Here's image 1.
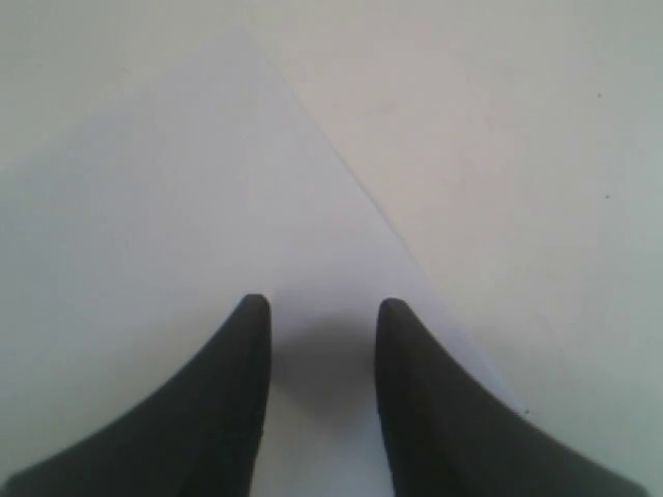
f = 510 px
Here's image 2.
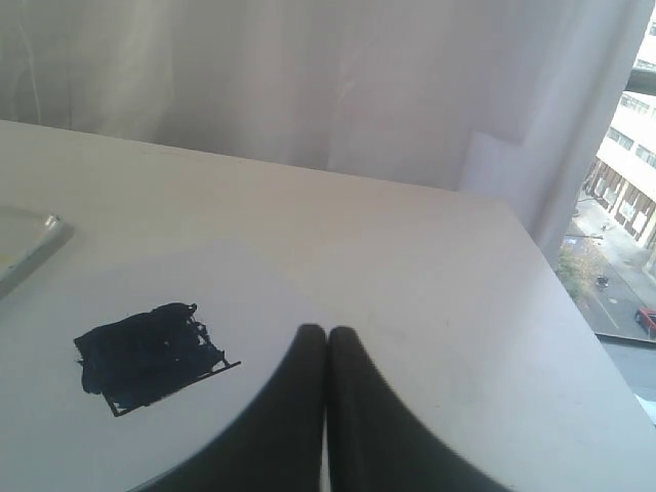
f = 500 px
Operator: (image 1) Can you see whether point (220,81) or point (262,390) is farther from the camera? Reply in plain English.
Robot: Point (220,81) is the more distant one.
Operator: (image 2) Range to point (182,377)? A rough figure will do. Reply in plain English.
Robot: Roughly 37 centimetres from the viewpoint.
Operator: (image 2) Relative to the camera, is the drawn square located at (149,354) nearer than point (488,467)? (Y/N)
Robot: N
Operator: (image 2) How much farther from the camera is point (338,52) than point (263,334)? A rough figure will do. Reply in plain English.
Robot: Point (338,52) is 32 centimetres farther back.
